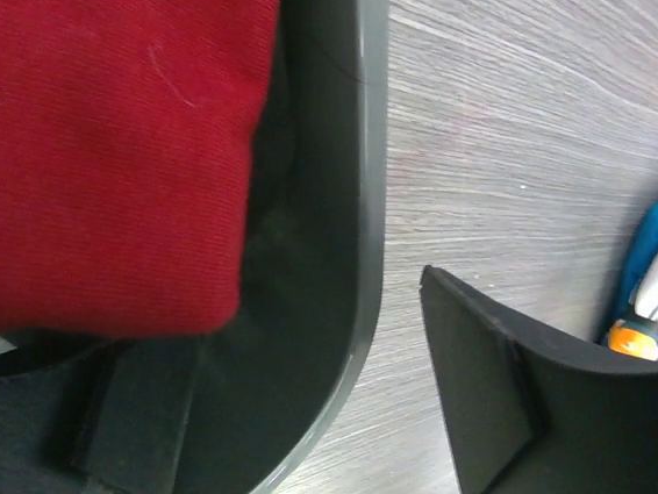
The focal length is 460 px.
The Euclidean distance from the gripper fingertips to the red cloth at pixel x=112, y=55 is 100 mm.
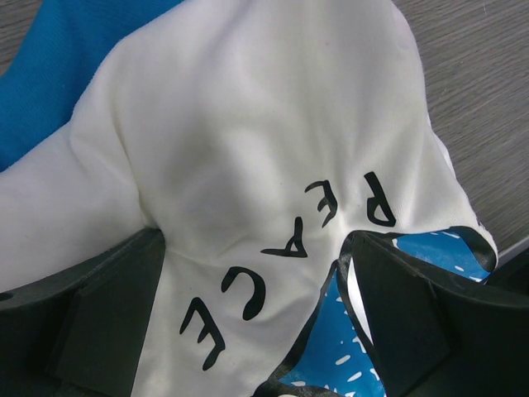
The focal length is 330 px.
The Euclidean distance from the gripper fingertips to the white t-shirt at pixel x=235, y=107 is 60 mm.
